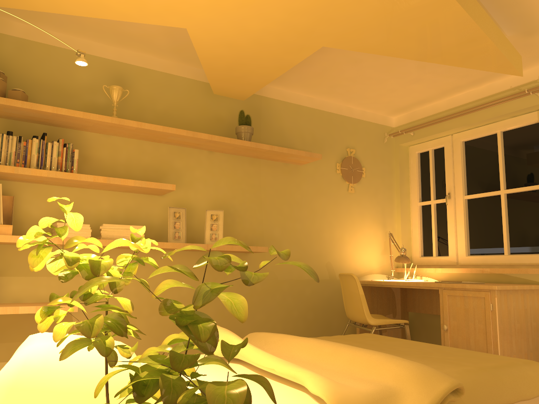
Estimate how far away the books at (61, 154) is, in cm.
299.2
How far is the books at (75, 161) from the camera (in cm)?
301.5
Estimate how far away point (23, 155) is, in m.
2.863
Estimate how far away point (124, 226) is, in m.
3.138
